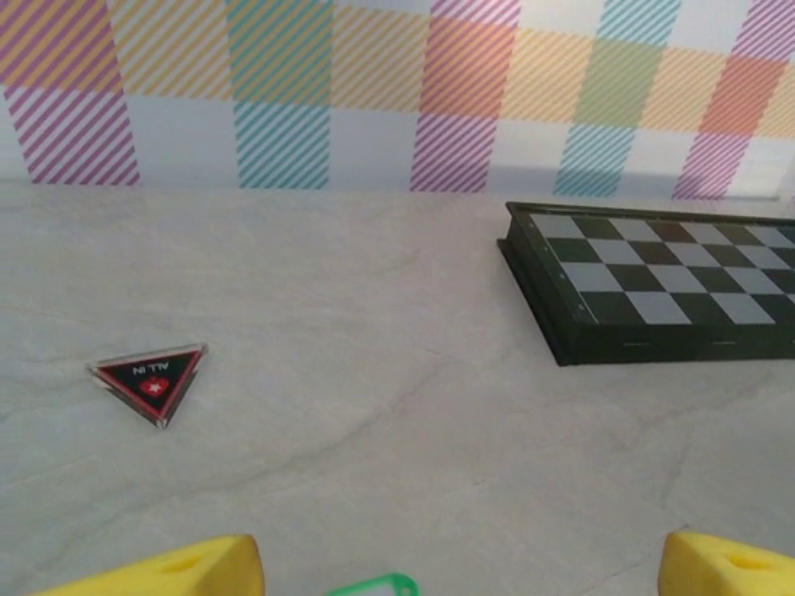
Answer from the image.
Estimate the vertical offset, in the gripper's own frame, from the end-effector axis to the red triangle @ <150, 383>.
3.7in down
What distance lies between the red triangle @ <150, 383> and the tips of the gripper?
approximately 12.2in
